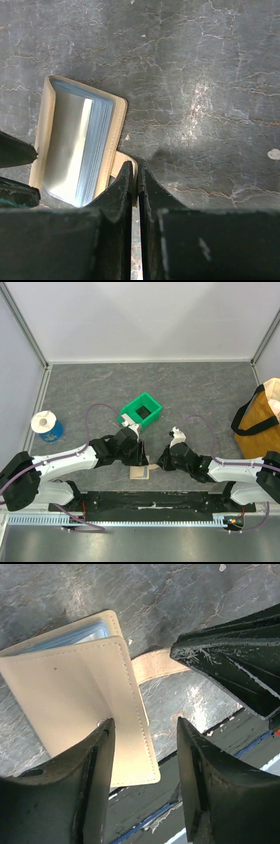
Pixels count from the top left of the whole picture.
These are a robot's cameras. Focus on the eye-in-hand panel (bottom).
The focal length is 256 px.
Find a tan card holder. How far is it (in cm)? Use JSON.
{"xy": [76, 699], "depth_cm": 14.7}
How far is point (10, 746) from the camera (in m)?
0.17
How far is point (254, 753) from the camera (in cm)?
32.9
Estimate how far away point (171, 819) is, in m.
0.29
